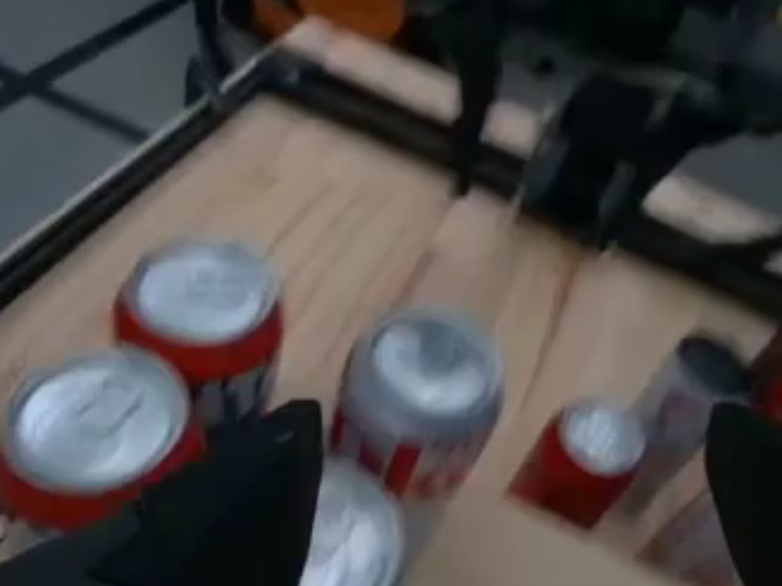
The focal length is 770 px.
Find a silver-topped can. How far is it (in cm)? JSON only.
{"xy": [98, 432], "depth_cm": 23.9}
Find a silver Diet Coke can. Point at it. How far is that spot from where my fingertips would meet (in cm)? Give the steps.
Where the fingertips would meet: pixel (522, 441), depth: about 11.0 cm
Silver Diet Coke can: pixel (423, 387), depth: about 28.8 cm
Ahead = object depth - fingertip depth = 28.8 - 11.0 = 17.8 cm
Right of the fingertips: about -2.0 cm
Down from the fingertips: about 1.1 cm
Total distance = sqrt(ahead^2 + right^2 + down^2) = sqrt(17.8^2 + (-2.0)^2 + 1.1^2) = 17.9 cm
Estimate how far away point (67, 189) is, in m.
1.788
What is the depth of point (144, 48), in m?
2.250
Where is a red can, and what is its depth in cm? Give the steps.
Position in the image: (571, 482)
Edges: (541, 434), (627, 485)
Apparent span = sqrt((627 - 541)^2 + (485 - 434)^2) = 100 px
Physical span: about 6.1 cm
Distance = focal length * physical span / apparent span = 770 * 6.1 / 100 = 47.0 cm
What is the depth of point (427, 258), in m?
0.738
